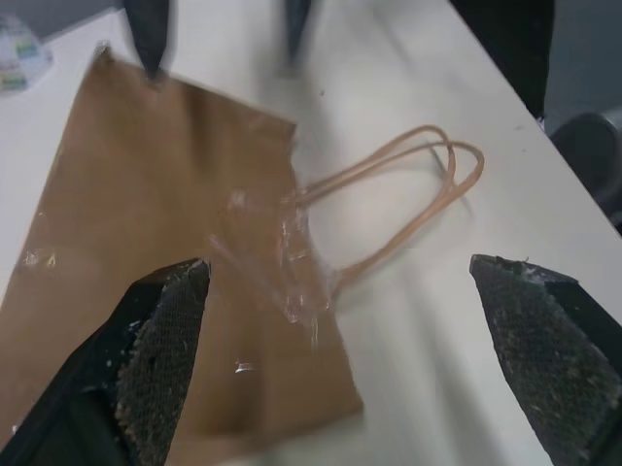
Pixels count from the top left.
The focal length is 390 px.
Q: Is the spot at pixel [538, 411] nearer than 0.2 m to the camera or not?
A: yes
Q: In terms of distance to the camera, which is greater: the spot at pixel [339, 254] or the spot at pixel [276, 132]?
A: the spot at pixel [276, 132]
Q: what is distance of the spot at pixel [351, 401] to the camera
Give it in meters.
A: 0.165 m
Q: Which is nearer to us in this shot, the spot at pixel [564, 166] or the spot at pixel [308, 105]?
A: the spot at pixel [564, 166]
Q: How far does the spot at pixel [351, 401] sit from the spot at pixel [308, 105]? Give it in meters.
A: 0.202 m
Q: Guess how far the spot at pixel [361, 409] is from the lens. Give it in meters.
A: 0.163 m
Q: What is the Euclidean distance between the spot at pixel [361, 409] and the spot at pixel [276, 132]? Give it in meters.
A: 0.180 m
